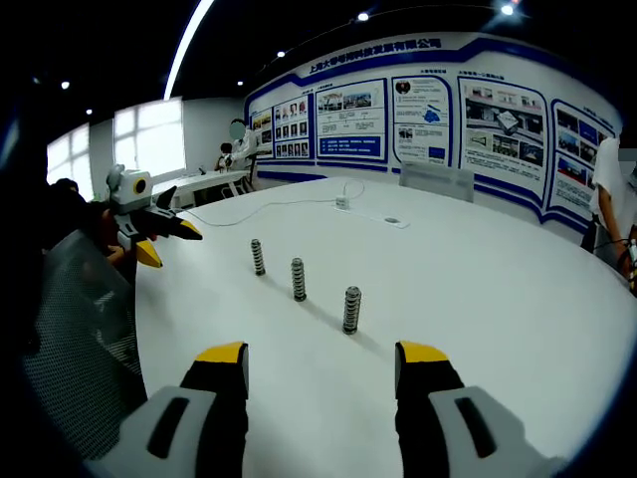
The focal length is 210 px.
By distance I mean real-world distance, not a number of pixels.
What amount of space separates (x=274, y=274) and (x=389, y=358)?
0.706ft

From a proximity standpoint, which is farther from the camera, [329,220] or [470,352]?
[329,220]

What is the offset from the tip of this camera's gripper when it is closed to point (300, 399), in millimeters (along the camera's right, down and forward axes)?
(-23, 71, 20)

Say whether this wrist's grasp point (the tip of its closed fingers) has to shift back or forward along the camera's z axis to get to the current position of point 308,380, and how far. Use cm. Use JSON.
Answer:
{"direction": "forward", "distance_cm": 3.8}

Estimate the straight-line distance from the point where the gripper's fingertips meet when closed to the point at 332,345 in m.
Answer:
0.089

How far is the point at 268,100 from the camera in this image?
3345mm

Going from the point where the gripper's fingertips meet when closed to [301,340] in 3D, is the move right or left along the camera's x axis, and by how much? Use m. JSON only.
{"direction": "left", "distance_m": 0.027}

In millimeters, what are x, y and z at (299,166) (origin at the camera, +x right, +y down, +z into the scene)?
(-397, -1354, 3395)

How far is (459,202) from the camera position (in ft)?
2.615

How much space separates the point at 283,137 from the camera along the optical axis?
3425 millimetres

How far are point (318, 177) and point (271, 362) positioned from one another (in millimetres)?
3221

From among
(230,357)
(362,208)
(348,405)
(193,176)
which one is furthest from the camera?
(193,176)

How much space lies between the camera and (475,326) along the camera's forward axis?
0.658 feet

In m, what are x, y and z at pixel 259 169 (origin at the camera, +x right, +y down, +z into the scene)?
(-1.421, -1.719, 4.365)

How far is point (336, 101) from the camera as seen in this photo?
2347 mm

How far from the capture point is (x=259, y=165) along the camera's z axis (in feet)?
14.124

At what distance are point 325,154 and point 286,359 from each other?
304.5 cm

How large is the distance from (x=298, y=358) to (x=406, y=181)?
43.30 inches

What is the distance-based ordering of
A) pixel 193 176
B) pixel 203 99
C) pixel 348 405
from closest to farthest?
pixel 348 405, pixel 193 176, pixel 203 99

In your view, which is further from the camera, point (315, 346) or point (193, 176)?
point (193, 176)

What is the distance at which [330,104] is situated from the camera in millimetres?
2433

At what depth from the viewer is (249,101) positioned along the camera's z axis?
382.0 cm

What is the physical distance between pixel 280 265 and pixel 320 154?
2.936 m

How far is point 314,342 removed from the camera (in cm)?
20.8

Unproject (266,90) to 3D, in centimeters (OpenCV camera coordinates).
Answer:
(-113.8, -316.6, 328.6)

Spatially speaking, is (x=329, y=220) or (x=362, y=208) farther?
(x=362, y=208)

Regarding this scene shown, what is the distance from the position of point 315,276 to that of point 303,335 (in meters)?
0.116
